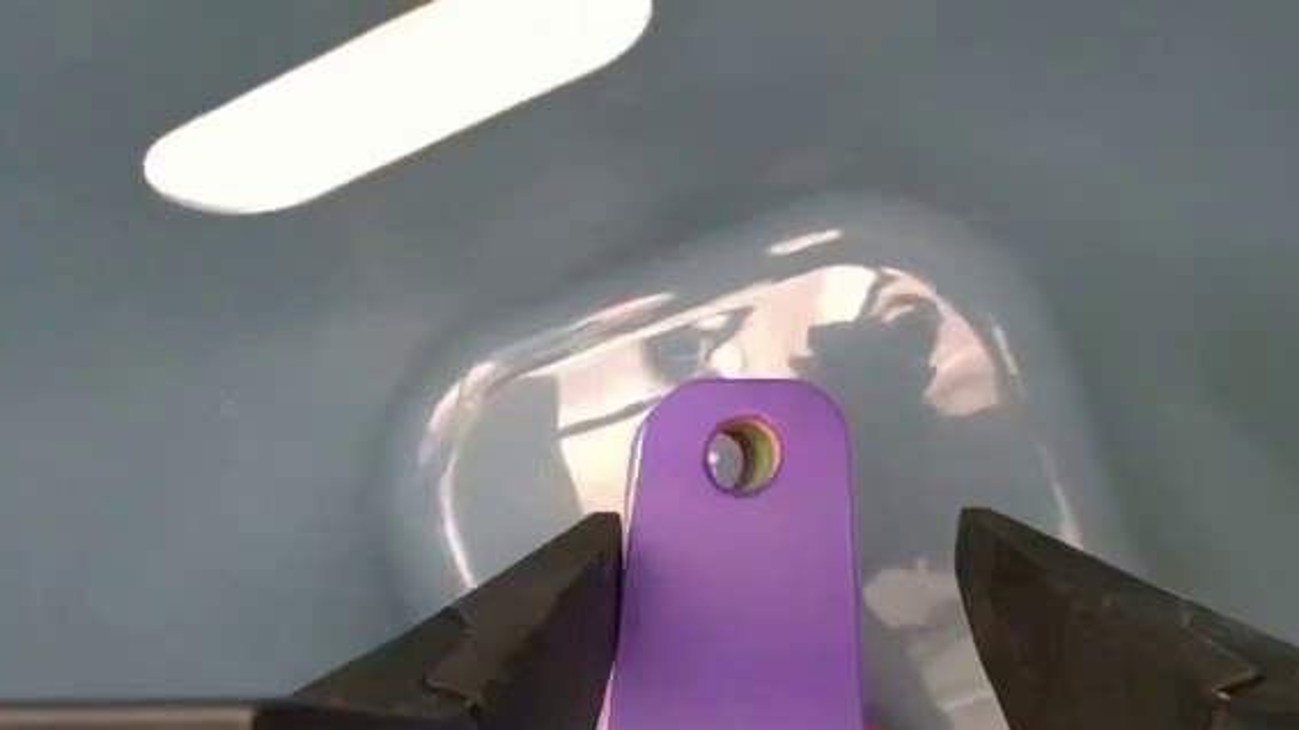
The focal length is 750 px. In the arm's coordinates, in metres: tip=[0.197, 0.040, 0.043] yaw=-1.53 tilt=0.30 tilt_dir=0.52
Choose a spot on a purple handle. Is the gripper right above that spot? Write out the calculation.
Purple handle: pixel (740, 607)
Where the gripper would land: (790, 549)
Offset right in the picture ≈ -0.006 m
Offset up in the picture ≈ -0.006 m
Picture right, in the arm's axes = (cos(yaw), sin(yaw)) = (cos(-1.53), sin(-1.53)) = (0.041, -0.999)
Picture up, in the arm's axes = (-sin(yaw), cos(yaw)) = (0.999, 0.041)
Move = offset right * picture right + offset up * picture up = -0.006 * (0.041, -0.999) + (-0.006) * (0.999, 0.041) = (-0.006, 0.006) m
Goal = tip + move = (0.197, 0.040) + (-0.006, 0.006) = (0.191, 0.046) m
Distance to move = sqrt((-0.006)^2 + 0.006^2) = 0.008 m
Lined up (within 0.02 m)? 0.008 < 0.02, so yes
